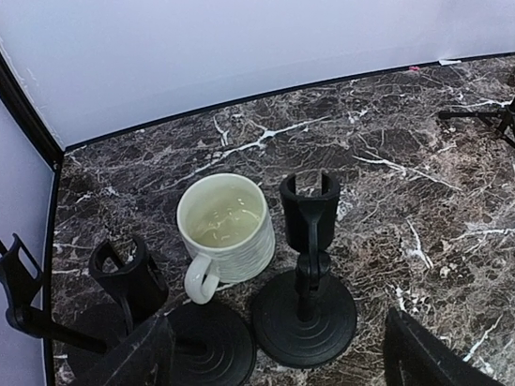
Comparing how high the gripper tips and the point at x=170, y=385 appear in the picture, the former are higher.
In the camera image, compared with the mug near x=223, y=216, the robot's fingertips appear lower.
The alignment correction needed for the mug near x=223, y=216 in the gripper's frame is 2.4 inches left and 5.0 inches down.
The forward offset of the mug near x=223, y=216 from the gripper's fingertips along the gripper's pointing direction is 10.2 inches.
